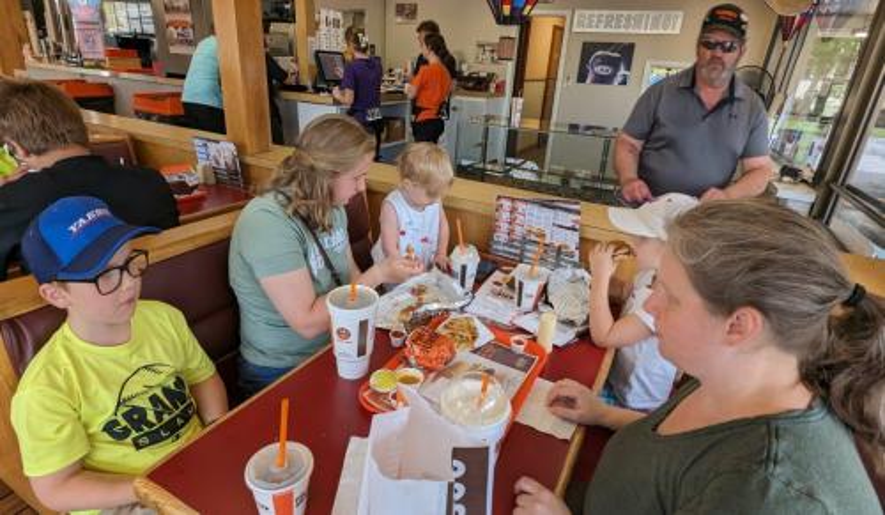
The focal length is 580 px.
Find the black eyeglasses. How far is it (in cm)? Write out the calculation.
Location: (115, 273)
Edge pixels: (68, 282), (147, 259)
Size in the image = √((147 - 68)² + (282 - 259)²) = 82 px
True size ≈ 13.3 cm
Depth = focal length × true size / size in the image = 580 × 13.3 / 82 = 94.1 cm
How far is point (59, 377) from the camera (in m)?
0.901
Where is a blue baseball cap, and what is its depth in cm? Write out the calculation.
Location: (75, 239)
Edge pixels: (23, 255), (158, 229)
Size in the image = √((158 - 23)² + (255 - 229)²) = 137 px
True size ≈ 21.5 cm
Depth = focal length × true size / size in the image = 580 × 21.5 / 137 = 91.0 cm
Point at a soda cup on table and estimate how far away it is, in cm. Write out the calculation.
Location: (353, 328)
Edge pixels: (353, 285), (353, 377)
Size in the image = 377 - 285 = 92 px
True size ≈ 16.0 cm
Depth = focal length × true size / size in the image = 580 × 16.0 / 92 = 100.9 cm
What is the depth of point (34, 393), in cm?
87.0
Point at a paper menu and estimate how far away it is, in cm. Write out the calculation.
Location: (535, 225)
Edge pixels: (494, 223), (579, 236)
Size in the image = √((579 - 494)² + (236 - 223)²) = 86 px
True size ≈ 21.9 cm
Depth = focal length × true size / size in the image = 580 × 21.9 / 86 = 147.7 cm
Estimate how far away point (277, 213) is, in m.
1.171
